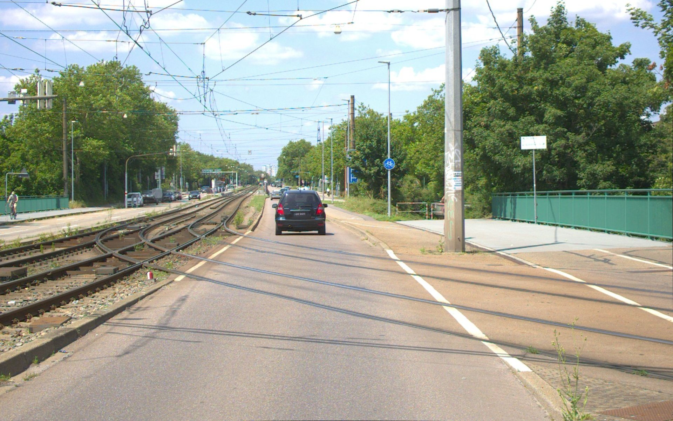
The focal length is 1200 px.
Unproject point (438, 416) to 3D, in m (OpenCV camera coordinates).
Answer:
(0.70, 1.41, 8.12)

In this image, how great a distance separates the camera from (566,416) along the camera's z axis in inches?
311

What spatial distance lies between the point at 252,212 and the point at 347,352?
43913 mm

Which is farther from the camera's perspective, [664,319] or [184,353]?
[664,319]

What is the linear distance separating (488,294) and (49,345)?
7914mm

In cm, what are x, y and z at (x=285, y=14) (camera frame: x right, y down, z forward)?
(-112, -434, 2743)

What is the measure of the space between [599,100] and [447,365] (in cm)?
4347

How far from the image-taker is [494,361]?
1085 centimetres

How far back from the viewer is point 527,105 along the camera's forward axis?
186 ft

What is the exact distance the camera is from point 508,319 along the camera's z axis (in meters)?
14.2

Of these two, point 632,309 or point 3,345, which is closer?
point 3,345

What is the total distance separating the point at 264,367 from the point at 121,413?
94.6 inches

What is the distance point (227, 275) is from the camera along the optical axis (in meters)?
21.3

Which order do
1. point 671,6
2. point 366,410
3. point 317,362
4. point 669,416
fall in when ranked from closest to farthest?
point 669,416
point 366,410
point 317,362
point 671,6

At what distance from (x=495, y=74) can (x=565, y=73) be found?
3.57 m

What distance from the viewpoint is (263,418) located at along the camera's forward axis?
811cm

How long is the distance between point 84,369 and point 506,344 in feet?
14.4

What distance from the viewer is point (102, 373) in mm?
10038

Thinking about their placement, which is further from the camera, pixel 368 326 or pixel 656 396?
pixel 368 326

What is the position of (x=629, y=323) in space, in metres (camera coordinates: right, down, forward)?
(3.39, 1.33, 13.80)

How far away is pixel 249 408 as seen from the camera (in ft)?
27.5

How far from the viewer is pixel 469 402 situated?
8.68m

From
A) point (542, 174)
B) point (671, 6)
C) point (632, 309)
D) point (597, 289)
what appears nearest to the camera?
point (632, 309)
